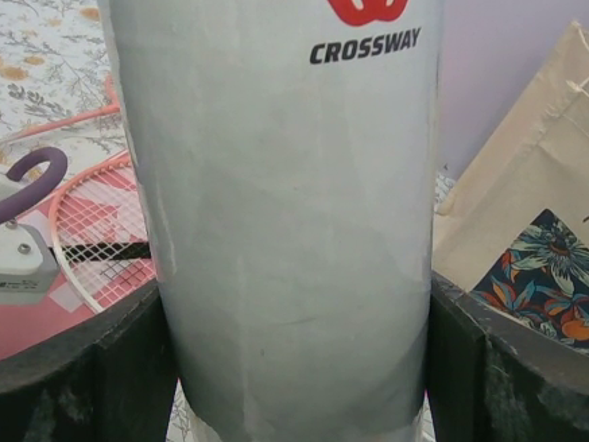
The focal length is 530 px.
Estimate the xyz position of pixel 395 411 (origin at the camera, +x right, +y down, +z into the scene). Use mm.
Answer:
(23, 43, 118)

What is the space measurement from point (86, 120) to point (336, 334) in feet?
1.853

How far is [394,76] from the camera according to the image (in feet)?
0.281

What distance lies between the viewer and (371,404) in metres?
0.113

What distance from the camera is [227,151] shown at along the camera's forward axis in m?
0.084

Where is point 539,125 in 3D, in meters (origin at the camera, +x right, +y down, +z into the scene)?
(0.191, -0.074, 0.406)

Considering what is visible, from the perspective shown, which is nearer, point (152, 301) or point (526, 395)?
point (526, 395)

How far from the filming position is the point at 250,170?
0.279 feet

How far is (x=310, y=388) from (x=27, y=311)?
0.357 meters

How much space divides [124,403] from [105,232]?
15.69 inches

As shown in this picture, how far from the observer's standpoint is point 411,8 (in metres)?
0.084

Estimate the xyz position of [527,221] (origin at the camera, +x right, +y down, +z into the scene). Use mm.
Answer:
(206, 1, 462)

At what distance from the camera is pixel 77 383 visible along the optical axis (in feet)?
0.259

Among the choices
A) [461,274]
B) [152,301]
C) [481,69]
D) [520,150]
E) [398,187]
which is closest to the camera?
[398,187]

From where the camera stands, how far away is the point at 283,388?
0.106 m

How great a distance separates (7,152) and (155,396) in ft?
1.611

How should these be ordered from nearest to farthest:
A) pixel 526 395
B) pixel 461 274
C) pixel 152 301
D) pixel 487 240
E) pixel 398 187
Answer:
pixel 526 395 → pixel 398 187 → pixel 152 301 → pixel 487 240 → pixel 461 274

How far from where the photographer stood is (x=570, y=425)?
61mm

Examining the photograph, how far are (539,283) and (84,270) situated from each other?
16.10 inches

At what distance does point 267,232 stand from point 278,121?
1.9 centimetres

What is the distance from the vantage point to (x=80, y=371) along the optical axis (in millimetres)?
81

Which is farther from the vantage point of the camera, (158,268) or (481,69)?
(481,69)
